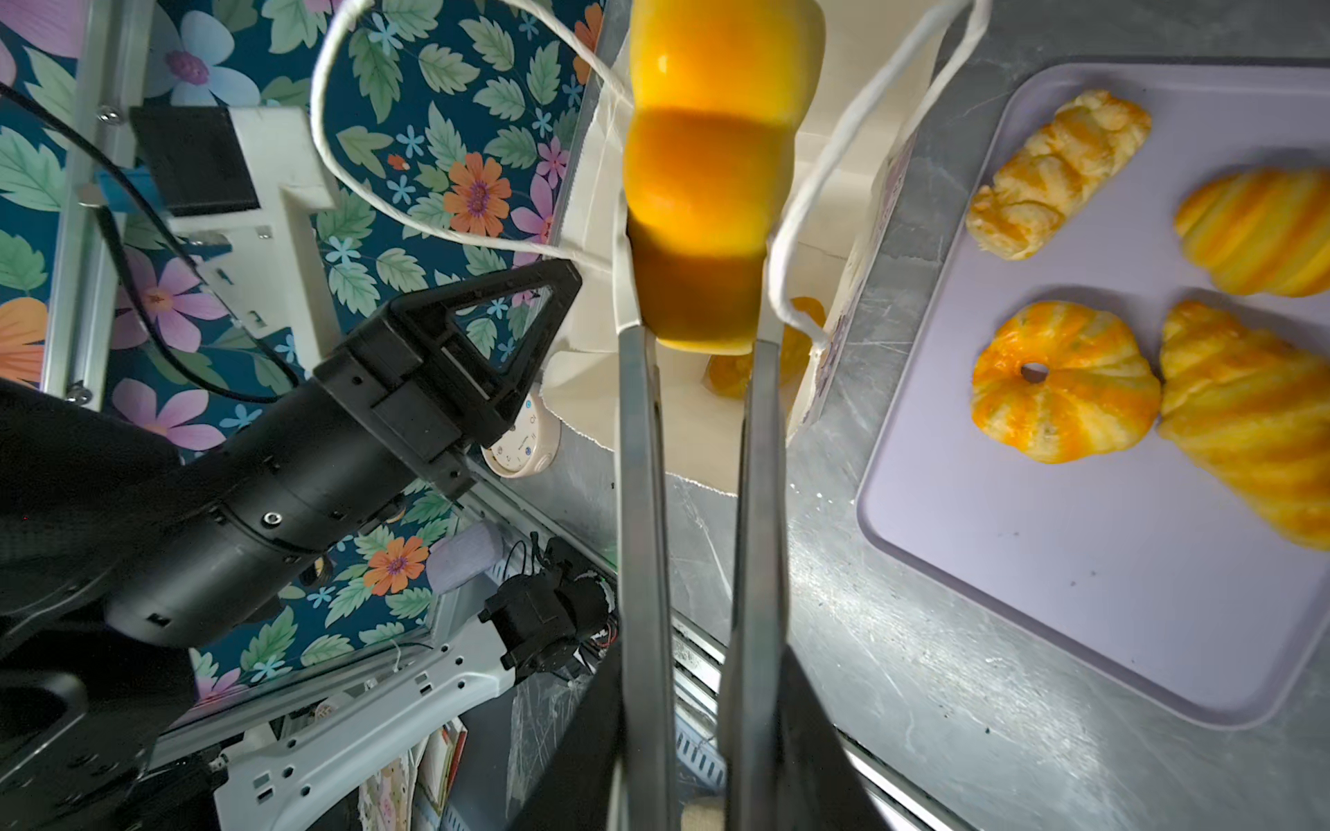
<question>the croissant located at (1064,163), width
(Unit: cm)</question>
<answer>about 5.8 cm</answer>
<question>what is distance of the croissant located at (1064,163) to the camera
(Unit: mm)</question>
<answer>about 320 mm</answer>
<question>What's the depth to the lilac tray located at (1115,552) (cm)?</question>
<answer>about 33.3 cm</answer>
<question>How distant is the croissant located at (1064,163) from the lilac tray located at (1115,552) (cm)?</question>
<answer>about 26.0 cm</answer>
